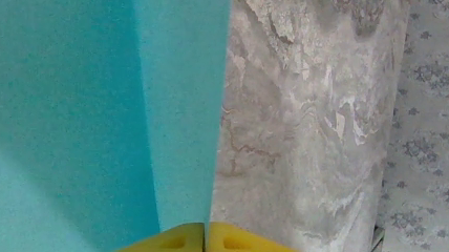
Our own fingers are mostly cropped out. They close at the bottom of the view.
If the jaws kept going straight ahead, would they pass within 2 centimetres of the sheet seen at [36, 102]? No
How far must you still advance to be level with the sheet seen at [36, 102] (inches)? Around 1.6 inches
